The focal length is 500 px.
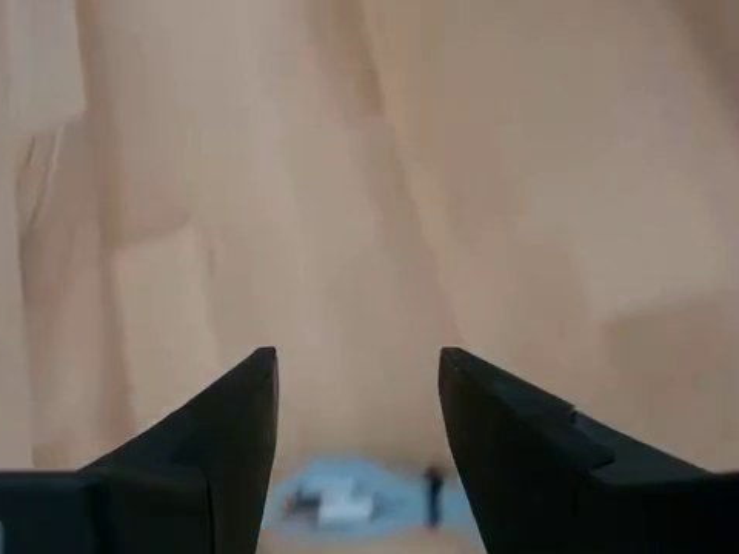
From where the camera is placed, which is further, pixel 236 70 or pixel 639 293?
pixel 236 70

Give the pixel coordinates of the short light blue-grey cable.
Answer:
(345, 496)

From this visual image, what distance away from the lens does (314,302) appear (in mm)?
193

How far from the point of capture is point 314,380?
186 millimetres

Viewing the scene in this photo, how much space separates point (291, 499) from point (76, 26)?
257 millimetres

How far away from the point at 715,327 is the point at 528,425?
0.434 feet

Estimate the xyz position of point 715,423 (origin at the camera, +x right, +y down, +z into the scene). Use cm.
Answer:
(10.7, 4.6, 16.6)

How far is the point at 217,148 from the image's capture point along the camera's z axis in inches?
8.51

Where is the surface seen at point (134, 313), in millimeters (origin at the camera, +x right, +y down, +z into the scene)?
(-100, 15, 203)

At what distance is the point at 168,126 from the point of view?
0.731ft

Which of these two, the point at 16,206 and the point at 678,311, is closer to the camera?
the point at 678,311

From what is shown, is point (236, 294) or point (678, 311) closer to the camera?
point (678, 311)

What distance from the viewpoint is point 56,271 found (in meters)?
0.214

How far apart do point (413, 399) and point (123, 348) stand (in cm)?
12.1

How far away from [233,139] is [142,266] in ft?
0.226

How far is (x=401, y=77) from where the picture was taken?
21.0cm

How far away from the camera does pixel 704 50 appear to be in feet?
0.638

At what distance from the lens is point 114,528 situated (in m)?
0.034
